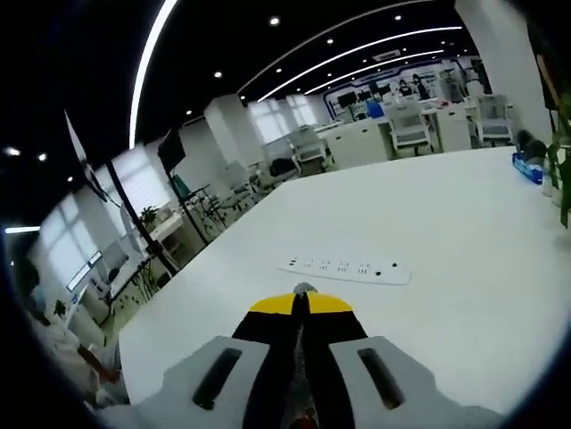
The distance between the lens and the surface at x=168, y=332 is 1.1 ft.
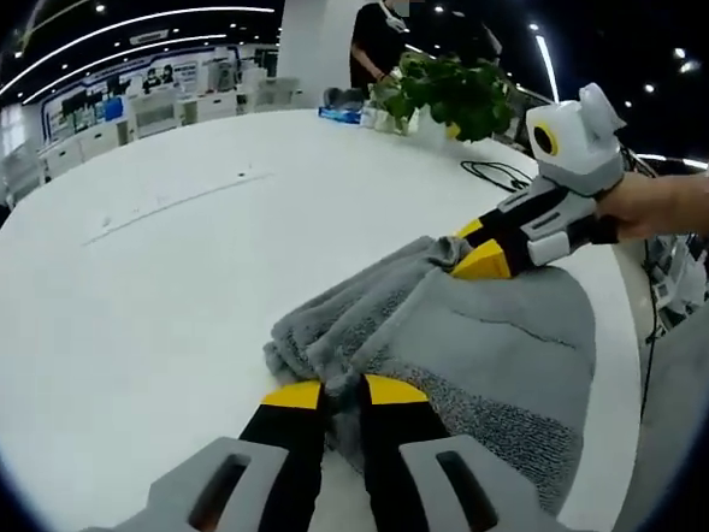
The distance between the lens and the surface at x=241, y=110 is 6.9 ft.
